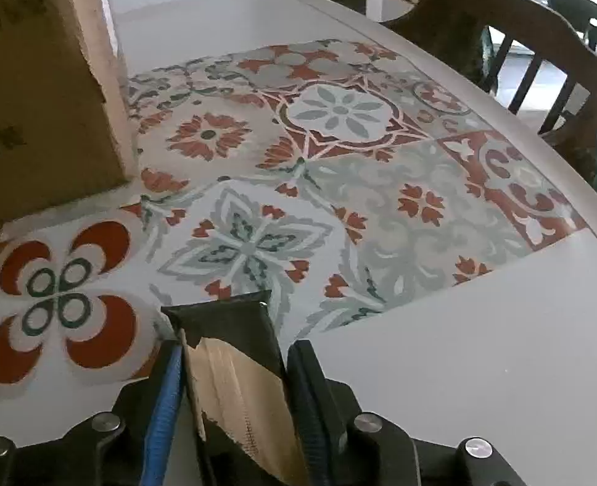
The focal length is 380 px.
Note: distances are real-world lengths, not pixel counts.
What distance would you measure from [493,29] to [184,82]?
0.464 meters

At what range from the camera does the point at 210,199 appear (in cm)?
18.8

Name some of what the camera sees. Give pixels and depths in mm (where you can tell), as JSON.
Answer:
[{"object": "wooden chair", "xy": [544, 32]}, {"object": "white round table", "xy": [539, 348], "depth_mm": 136}]

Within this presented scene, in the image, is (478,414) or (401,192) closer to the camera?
(478,414)

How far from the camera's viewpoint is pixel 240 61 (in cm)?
30.8

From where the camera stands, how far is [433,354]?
13.6 cm

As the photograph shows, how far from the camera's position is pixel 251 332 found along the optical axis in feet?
0.393

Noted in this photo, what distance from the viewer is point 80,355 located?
0.128 metres

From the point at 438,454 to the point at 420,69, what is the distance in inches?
12.44

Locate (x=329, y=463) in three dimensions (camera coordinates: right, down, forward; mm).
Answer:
(8, 45, 69)

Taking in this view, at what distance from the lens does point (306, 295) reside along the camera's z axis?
152 mm

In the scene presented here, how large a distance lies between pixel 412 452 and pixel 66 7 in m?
0.187

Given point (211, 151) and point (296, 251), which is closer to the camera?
point (296, 251)

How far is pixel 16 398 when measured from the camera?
112 millimetres

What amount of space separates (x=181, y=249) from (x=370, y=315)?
0.287 feet

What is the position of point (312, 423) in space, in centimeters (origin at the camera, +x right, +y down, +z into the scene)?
(0.4, 4.3, 8.3)

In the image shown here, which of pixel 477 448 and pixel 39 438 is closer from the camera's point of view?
pixel 477 448

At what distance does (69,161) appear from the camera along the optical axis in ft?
0.544
